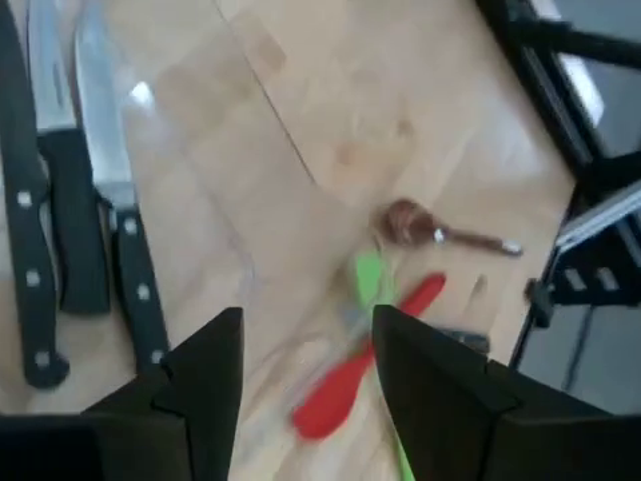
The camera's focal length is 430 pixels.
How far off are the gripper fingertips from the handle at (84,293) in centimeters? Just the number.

14.3

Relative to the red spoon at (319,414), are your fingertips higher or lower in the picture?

higher

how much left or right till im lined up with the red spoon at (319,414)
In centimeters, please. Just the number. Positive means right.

+2.5

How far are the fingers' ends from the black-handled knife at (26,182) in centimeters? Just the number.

16.7

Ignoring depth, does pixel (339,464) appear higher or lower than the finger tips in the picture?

lower

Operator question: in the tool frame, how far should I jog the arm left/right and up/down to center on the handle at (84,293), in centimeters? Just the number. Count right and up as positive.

-10.0, -4.0

